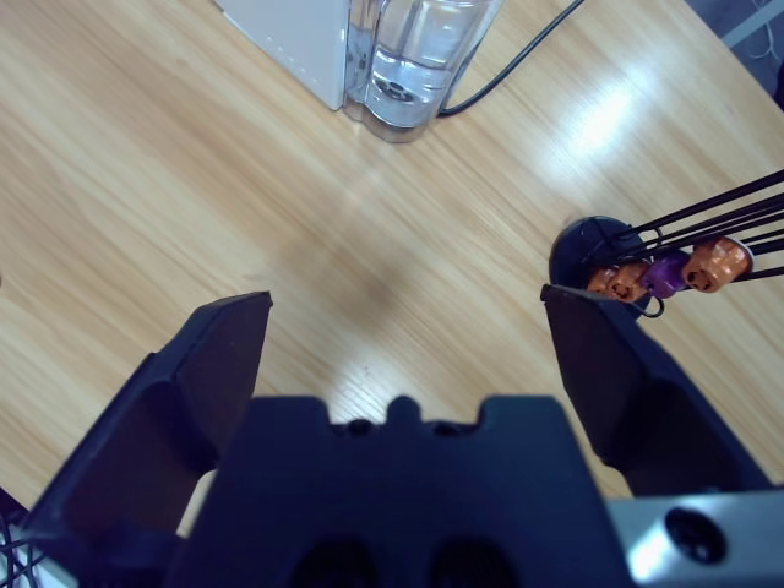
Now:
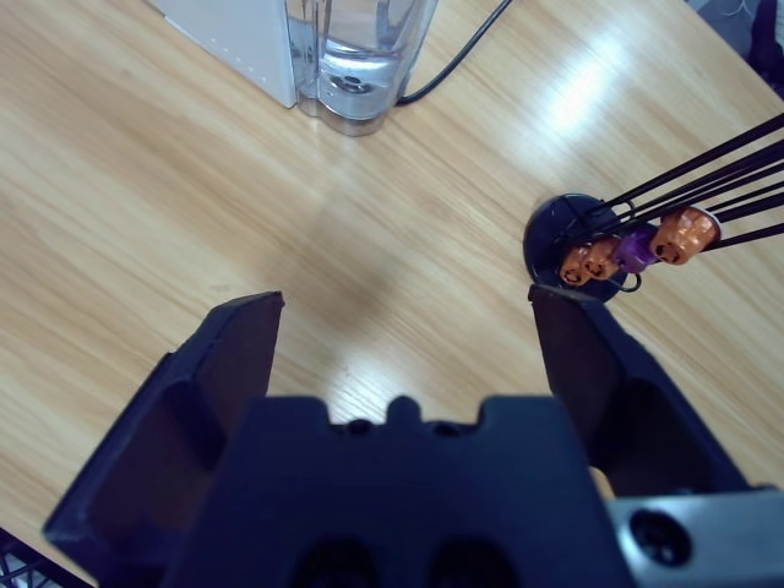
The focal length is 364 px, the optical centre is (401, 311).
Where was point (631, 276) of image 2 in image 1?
[654, 302]
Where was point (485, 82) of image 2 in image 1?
[524, 102]
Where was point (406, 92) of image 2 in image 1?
[447, 105]
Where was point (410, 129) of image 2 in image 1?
[449, 140]
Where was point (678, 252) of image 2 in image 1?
[709, 280]
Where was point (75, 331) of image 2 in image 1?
[106, 306]
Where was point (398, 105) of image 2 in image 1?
[439, 117]
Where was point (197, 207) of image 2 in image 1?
[237, 197]
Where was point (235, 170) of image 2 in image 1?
[277, 165]
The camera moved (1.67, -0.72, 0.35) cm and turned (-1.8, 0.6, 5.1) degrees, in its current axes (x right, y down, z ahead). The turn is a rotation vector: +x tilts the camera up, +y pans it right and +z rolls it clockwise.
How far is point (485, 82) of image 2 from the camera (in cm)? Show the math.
Match in image 1: (524, 102)
Lens distortion: small
Corrected for the turn = (524, 102) rotated by (1.8, -0.6, -5.1) degrees = (502, 77)
Shift in x = 502 - 485 = 17 px
Pixels from centre = 502 - 401 = 101 px
Depth = (focal length * move right - pixels from centre * move ahead) / shift = (364 * 1.67 - 101 * 0.35) / 17 = (607.88 - 35.35) / 17 = 572.53 / 17 = 33.7 cm
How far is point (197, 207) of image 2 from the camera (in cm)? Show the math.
Match in image 1: (237, 197)
Lens distortion: small
Corrected for the turn = (237, 197) rotated by (1.8, -0.6, -5.1) degrees = (221, 199)
Shift in x = 221 - 197 = 24 px
Pixels from centre = 221 - 401 = -180 px
Depth = (focal length * move right - pixels from centre * move ahead) / shift = (364 * 1.67 - (-180) * 0.35) / 24 = (607.88 - (-63)) / 24 = 670.88 / 24 = 28.0 cm
